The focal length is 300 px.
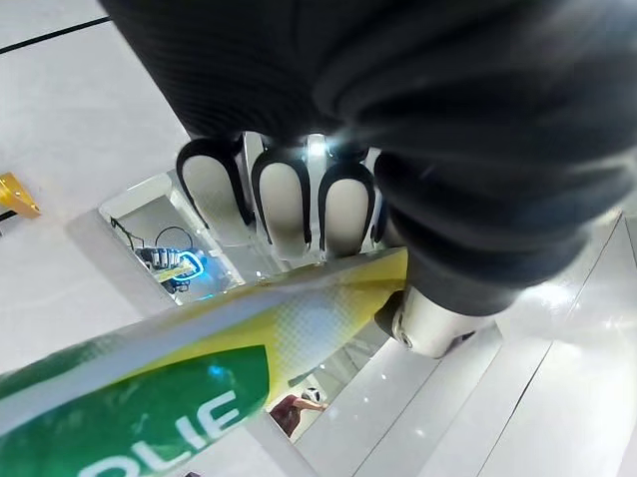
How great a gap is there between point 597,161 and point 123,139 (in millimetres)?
527

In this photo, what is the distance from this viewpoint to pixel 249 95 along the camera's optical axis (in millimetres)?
71

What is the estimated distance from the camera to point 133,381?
2.47 inches

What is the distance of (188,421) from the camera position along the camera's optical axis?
2.63 inches

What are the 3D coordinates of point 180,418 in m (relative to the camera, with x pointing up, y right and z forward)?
(-0.039, -0.030, 0.065)

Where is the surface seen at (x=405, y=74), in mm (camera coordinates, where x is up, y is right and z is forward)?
(26, 14, 49)

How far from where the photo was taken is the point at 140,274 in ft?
1.42

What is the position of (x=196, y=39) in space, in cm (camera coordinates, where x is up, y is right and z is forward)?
(3.7, -2.3, 5.8)

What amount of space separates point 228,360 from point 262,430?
1.710ft

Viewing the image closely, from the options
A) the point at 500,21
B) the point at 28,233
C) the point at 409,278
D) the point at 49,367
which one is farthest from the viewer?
the point at 28,233

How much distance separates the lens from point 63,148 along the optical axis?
0.41 m

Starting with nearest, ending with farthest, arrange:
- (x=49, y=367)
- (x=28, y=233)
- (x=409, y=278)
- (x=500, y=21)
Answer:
1. (x=500, y=21)
2. (x=49, y=367)
3. (x=409, y=278)
4. (x=28, y=233)

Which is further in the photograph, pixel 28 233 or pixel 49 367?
pixel 28 233

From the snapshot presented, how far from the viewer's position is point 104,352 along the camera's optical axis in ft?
0.22

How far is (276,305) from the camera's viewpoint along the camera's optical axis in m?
0.08

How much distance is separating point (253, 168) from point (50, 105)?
47.0cm

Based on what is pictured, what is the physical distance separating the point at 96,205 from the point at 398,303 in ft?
1.51

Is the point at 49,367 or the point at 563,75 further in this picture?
the point at 49,367

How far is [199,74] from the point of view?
0.217ft

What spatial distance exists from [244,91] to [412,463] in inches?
33.55

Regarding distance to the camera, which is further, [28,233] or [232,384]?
[28,233]

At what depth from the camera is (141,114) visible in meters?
0.46

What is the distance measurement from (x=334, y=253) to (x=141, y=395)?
2.93 inches
